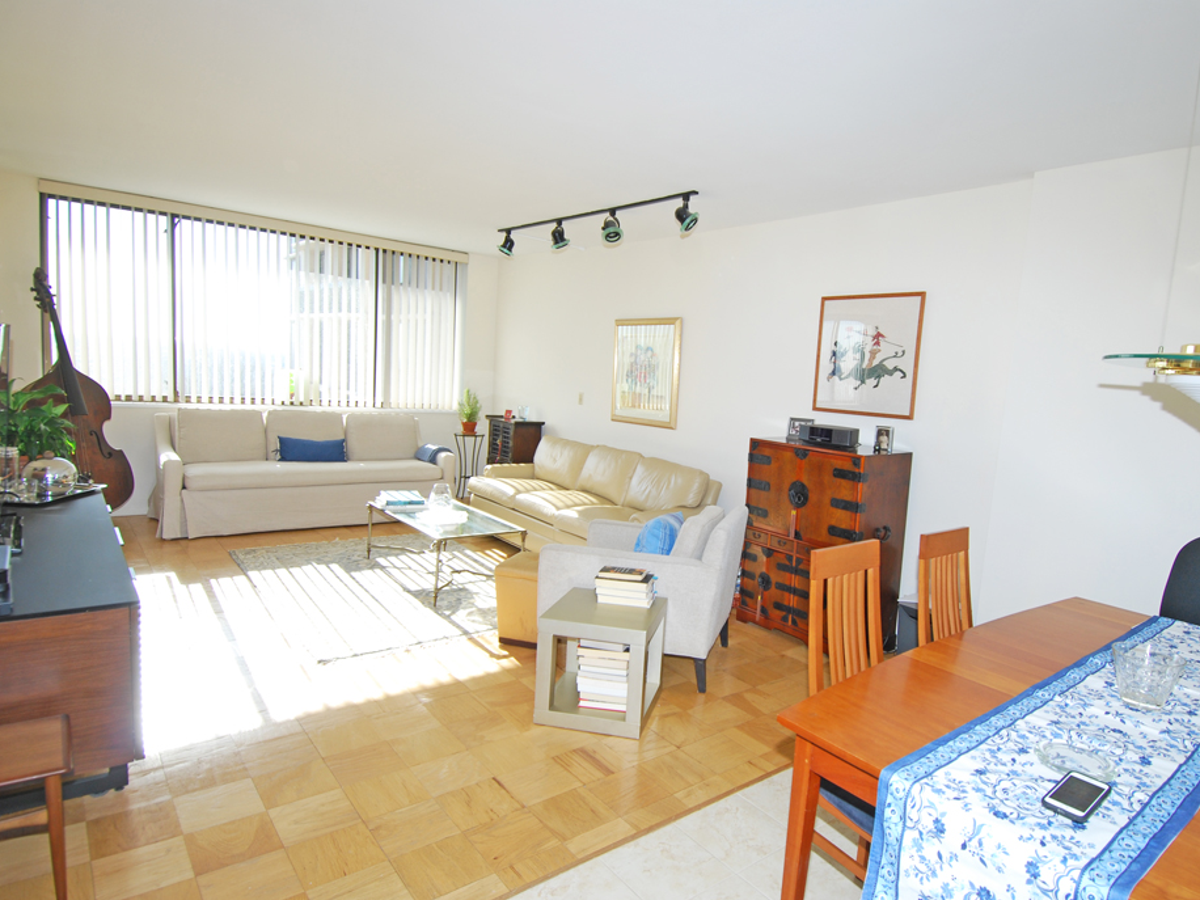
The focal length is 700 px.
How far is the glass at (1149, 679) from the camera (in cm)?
174.2
